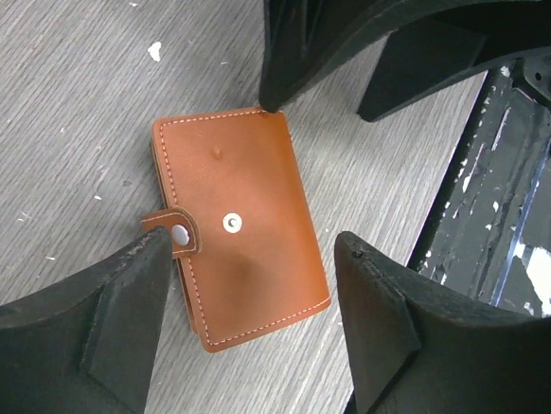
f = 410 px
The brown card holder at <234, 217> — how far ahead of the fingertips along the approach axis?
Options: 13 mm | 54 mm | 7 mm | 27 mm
27 mm
